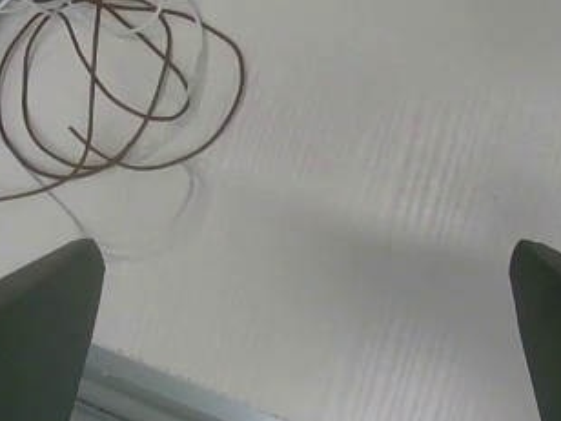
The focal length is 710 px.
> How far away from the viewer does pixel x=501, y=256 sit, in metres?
I'd estimate 0.289 m.
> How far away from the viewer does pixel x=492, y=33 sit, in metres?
I'd estimate 0.289 m.
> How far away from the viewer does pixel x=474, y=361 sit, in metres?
I'd estimate 0.293 m.
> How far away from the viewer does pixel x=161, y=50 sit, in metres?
I'd estimate 0.332 m.
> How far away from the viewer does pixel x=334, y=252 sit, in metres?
I'd estimate 0.309 m.
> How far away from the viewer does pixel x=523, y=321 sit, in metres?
I'd estimate 0.142 m.
